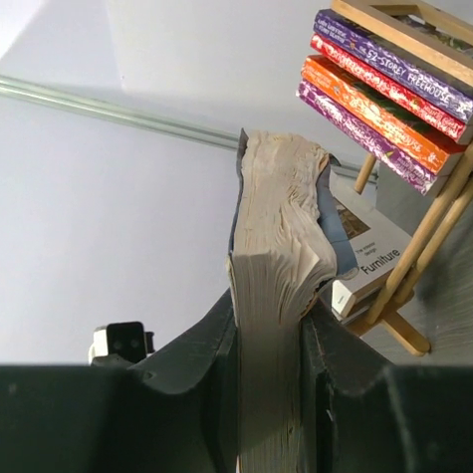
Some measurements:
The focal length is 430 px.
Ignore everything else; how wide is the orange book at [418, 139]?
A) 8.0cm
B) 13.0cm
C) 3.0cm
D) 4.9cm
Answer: C) 3.0cm
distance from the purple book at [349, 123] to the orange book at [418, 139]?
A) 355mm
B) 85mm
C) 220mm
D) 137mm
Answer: B) 85mm
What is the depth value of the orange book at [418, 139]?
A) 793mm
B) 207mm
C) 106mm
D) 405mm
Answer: D) 405mm
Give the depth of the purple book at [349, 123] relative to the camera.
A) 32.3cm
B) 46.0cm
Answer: B) 46.0cm
